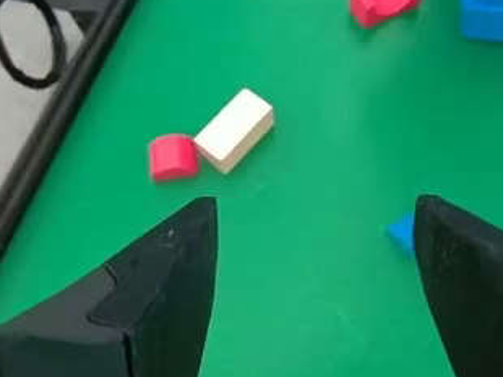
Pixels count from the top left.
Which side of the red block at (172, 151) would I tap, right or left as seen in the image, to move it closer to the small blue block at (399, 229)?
Left.
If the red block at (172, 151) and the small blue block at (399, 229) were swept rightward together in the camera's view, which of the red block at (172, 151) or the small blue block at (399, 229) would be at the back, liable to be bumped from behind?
The red block.
